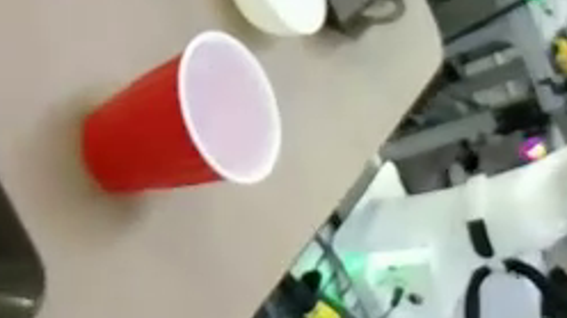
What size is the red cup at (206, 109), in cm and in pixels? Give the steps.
Physical size ~ 12.5 cm
Opposite edges: (87, 117), (274, 105)
Apparent size = sqrt((274 - 87)**2 + (117 - 105)**2) = 187 px
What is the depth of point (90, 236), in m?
0.524
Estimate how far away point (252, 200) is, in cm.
68.3
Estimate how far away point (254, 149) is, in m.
0.537
